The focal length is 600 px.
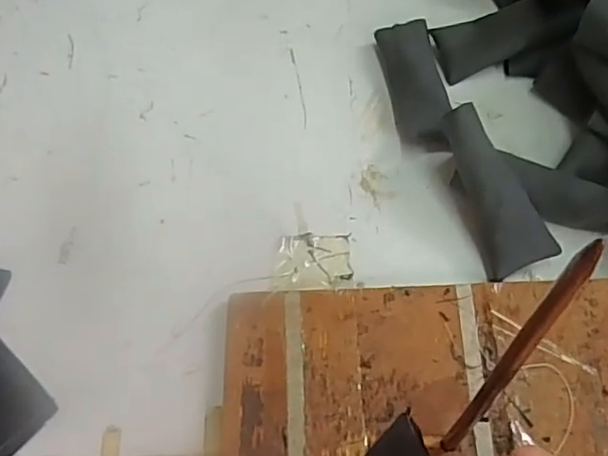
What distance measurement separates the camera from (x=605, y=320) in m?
0.333

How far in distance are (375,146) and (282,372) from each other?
16.8 cm

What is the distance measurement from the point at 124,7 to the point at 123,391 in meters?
0.299

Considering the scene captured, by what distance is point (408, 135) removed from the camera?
41.0cm

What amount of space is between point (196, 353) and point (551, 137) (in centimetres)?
27.5

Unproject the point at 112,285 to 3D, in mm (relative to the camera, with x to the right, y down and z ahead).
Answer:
(-116, 35, 381)

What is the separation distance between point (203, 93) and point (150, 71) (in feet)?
0.149

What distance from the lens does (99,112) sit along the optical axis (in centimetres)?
43.8

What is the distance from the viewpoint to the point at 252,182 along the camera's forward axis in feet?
1.323

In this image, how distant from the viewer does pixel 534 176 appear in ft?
1.166

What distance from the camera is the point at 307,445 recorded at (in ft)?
1.038

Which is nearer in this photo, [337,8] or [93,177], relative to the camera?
[93,177]

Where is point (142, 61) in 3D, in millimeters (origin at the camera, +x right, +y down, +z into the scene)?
(-119, -124, 457)

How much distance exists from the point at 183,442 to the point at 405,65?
0.921 ft

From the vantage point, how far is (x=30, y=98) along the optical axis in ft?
1.469

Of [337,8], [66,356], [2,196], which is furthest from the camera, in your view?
[337,8]

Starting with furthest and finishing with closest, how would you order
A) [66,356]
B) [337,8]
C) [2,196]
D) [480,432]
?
[337,8]
[2,196]
[66,356]
[480,432]

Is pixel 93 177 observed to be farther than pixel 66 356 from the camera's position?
Yes

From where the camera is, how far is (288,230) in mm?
385

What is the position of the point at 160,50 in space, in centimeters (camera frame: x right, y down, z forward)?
(-10.7, -13.4, 46.1)

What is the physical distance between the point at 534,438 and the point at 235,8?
1.220 feet

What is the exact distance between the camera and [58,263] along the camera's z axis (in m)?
0.389
